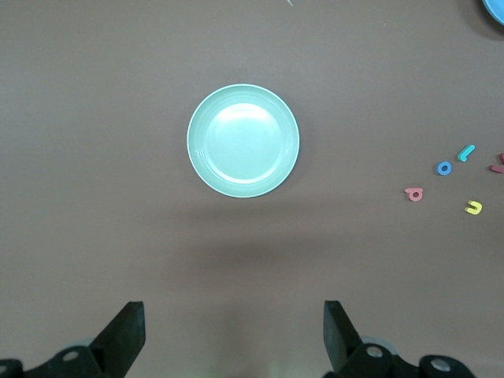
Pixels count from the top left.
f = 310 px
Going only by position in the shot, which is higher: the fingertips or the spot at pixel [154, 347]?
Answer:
the fingertips
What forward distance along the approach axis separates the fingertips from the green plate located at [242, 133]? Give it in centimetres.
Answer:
approximately 40.0 cm
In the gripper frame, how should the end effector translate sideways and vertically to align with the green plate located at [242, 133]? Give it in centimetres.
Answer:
1.3 cm to the left, 13.4 cm up
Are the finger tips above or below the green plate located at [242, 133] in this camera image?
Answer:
below
